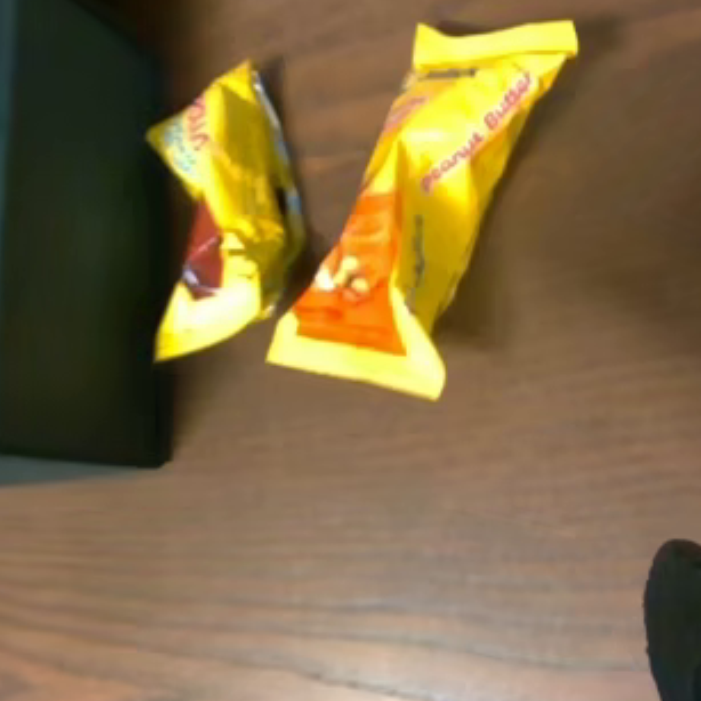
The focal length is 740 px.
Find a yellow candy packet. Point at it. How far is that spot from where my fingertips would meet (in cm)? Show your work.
Where the fingertips would meet: pixel (274, 602), depth ≈ 9.5 cm
Yellow candy packet: pixel (352, 334), depth ≈ 22.0 cm
Forward = object depth − fingertip depth = 22.0 − 9.5 = 12.5 cm
Right of the fingertips ≈ 2.3 cm
Down from the fingertips ≈ -3.3 cm
Total distance = √(forward² + right² + down²) = √(12.5² + 2.3² + (-3.3)²) = 13.1 cm
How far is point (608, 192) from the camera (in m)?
0.218
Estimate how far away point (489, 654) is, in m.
0.207
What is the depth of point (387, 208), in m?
0.205
